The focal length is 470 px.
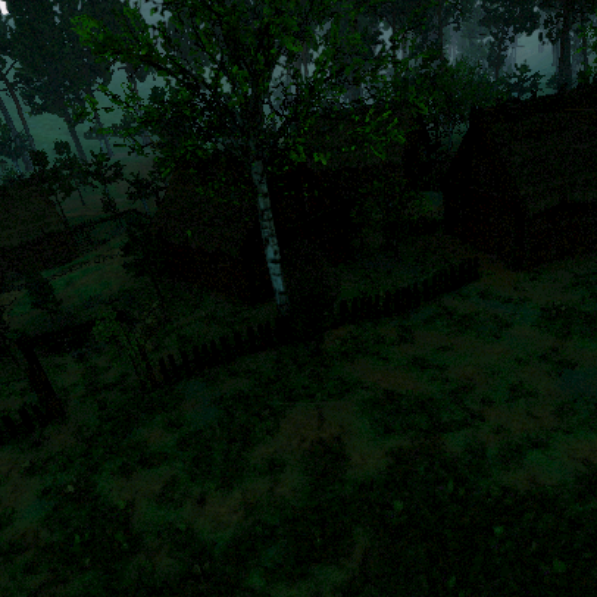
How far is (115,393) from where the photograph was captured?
62.6 feet

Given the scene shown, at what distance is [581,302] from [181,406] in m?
17.9

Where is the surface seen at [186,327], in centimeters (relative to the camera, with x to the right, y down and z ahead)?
(-602, 162, 2479)

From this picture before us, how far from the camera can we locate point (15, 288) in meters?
40.0

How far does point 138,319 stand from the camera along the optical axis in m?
31.3

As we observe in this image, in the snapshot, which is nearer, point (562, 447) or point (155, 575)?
point (155, 575)

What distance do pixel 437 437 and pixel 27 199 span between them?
45.0m

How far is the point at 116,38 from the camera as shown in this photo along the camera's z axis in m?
14.3

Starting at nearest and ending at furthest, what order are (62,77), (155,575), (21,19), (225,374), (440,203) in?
(155,575)
(225,374)
(440,203)
(21,19)
(62,77)

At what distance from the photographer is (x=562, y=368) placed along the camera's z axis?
56.8 feet

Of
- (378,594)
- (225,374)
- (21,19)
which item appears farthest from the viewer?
(21,19)

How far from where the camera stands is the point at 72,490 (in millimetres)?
13159

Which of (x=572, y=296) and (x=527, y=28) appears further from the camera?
(x=527, y=28)

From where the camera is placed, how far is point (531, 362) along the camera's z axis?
18.0 metres

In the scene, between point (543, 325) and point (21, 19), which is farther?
point (21, 19)

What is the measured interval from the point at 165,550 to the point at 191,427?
495 centimetres

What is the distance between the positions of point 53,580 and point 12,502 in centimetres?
436

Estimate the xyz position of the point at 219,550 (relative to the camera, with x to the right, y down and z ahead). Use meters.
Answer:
(-1.94, 6.20, 11.06)

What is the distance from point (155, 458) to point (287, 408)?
469 cm

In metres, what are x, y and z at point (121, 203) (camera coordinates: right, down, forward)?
(-25.16, -13.11, 66.80)

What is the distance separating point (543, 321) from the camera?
2045cm

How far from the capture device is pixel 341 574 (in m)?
9.93

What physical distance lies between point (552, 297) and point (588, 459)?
1193 centimetres
